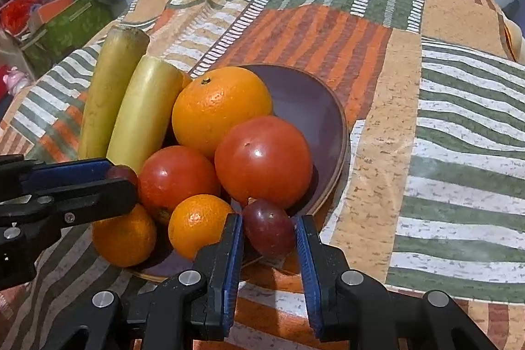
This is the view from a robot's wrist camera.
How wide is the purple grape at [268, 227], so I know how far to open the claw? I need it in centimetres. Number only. 2.7
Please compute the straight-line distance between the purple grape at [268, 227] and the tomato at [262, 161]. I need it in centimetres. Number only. 2.9
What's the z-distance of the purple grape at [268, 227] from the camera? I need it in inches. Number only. 4.4
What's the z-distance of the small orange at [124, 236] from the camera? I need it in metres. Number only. 0.129
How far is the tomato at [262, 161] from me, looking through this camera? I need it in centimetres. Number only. 12.5
